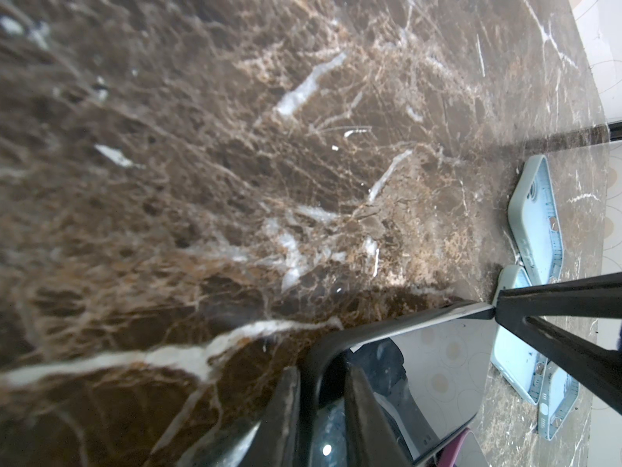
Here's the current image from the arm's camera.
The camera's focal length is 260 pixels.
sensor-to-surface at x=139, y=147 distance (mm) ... 71
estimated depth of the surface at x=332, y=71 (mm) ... 105
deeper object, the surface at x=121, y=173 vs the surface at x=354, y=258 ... surface at x=354, y=258
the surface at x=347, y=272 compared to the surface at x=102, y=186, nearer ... surface at x=102, y=186
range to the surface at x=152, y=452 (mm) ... 75
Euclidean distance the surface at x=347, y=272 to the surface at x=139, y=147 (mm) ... 84
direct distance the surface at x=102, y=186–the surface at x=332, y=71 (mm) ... 88
